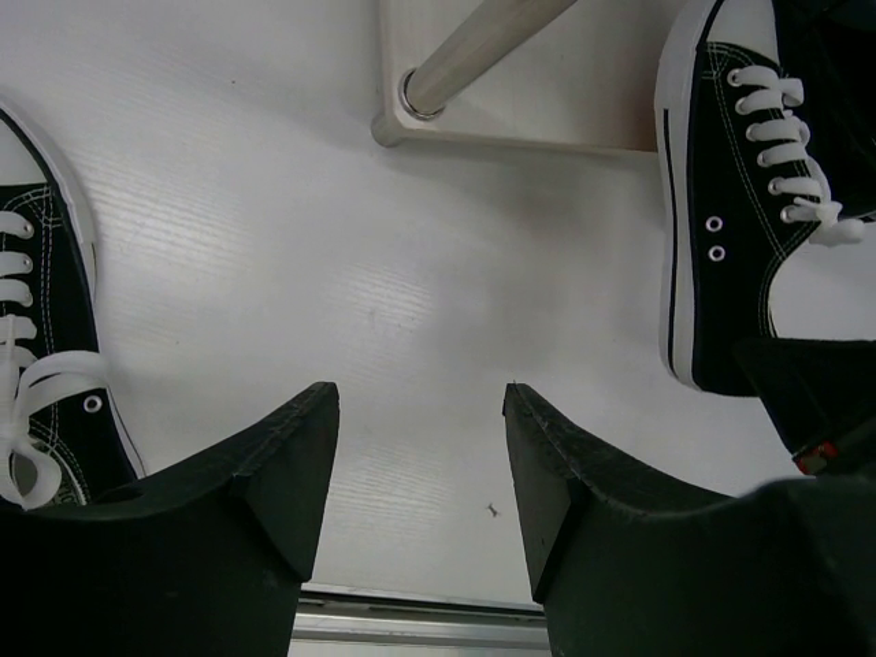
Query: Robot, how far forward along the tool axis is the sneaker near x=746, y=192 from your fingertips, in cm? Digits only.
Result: 16.9
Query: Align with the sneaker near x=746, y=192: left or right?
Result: right
